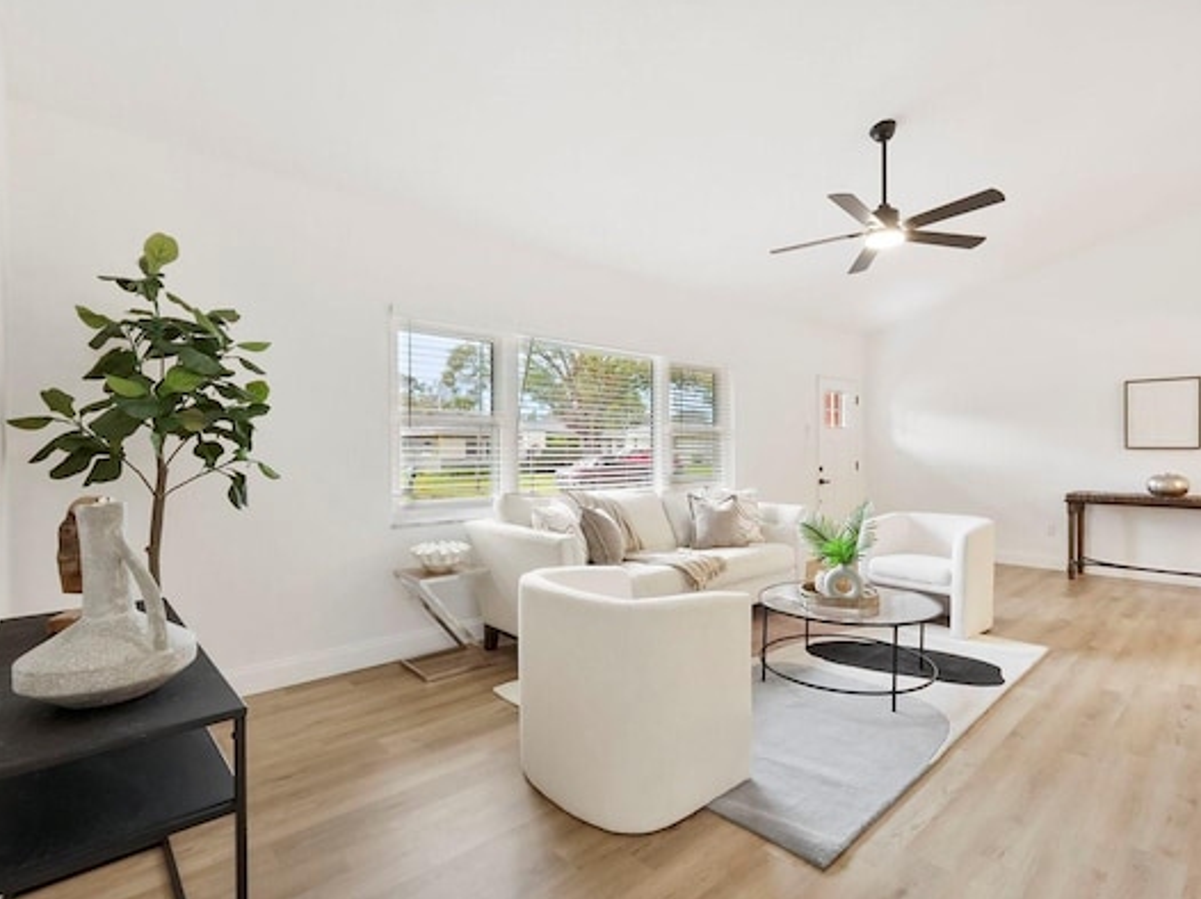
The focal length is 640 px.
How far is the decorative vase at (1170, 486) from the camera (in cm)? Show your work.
Opposite edges: (1145, 485), (1190, 485)
Physical span ≈ 37.3 cm
Span in the image = 1190 - 1145 = 45 px
Distance from the camera = focal length * physical span / span in the image = 640 * 37.3 / 45 = 530.5 cm
